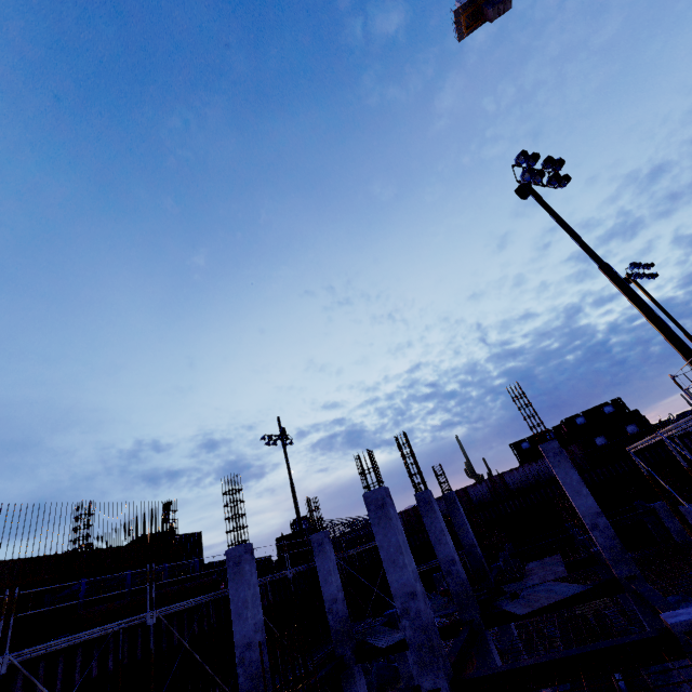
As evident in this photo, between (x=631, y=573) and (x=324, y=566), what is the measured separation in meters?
10.4

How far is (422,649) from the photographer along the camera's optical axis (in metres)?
7.74

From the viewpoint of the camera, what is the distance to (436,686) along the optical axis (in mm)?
7402

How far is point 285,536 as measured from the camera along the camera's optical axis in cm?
2889

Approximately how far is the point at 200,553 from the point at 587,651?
97.5 feet

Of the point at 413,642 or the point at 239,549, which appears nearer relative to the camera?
the point at 413,642

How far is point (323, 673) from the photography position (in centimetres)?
1141

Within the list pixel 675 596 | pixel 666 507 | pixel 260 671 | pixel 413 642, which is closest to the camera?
pixel 413 642

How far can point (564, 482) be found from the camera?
11.7m

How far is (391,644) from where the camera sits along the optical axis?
12.5 meters

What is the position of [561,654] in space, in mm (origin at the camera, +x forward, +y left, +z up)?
(6906, -4306, -6162)

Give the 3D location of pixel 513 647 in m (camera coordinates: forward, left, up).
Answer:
(14.51, -7.00, -12.63)

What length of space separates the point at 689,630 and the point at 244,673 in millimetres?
10046

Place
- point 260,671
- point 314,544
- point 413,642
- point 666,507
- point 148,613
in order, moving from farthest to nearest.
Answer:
point 666,507 > point 314,544 > point 148,613 > point 260,671 > point 413,642

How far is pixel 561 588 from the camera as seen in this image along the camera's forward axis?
36.9 ft

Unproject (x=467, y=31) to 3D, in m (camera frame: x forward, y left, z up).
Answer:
(41.56, -14.61, 37.73)

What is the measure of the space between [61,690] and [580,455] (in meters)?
39.0

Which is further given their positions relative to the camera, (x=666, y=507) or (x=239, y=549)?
(x=666, y=507)

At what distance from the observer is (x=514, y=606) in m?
11.2

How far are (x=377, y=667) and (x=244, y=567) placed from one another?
13377 millimetres

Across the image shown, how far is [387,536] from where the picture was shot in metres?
8.89

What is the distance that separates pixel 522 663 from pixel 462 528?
33.5 ft

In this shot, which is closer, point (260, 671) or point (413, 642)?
point (413, 642)
